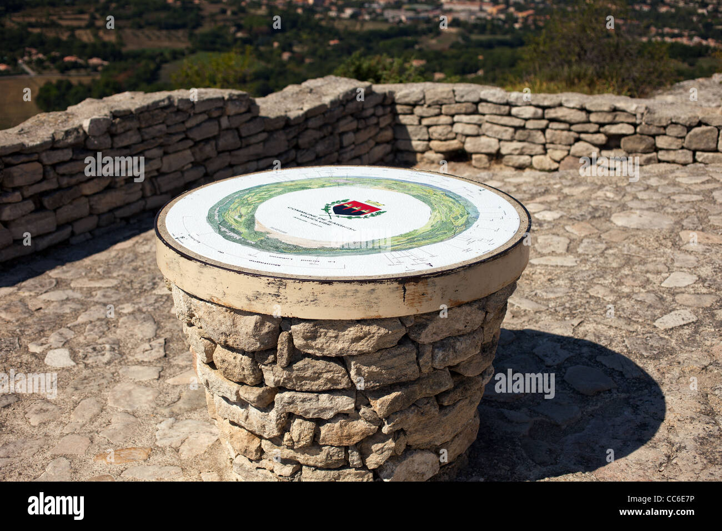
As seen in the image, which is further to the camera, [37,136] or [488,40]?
[488,40]

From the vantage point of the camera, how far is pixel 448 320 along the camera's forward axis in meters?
2.75

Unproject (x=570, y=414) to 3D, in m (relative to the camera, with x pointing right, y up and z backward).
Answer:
(1.22, -0.87, -3.71)

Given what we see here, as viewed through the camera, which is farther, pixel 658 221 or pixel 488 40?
pixel 488 40

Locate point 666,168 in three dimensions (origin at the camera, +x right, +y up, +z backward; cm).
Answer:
(338, 107, -705)

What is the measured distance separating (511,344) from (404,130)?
458 centimetres

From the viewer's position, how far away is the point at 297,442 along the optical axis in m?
2.88

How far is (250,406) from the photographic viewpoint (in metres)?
2.97

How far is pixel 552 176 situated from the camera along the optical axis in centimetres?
731

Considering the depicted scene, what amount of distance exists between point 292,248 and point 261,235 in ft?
0.79

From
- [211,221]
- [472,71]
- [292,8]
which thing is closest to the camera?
[211,221]

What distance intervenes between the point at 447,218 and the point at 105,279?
3.36 metres

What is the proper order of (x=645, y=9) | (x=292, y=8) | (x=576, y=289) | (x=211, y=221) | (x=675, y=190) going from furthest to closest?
(x=292, y=8) > (x=645, y=9) > (x=675, y=190) > (x=576, y=289) > (x=211, y=221)

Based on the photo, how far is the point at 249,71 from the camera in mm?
11070

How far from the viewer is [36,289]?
512cm

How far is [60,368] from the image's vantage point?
165 inches

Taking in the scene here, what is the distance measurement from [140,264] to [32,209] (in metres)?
0.99

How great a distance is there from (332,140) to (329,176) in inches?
148

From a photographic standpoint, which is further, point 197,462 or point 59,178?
point 59,178

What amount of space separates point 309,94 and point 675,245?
445 cm

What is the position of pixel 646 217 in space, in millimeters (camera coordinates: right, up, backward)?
(2635, 444, -5887)

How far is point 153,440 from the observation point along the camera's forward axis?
11.8 feet

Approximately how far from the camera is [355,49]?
551 inches
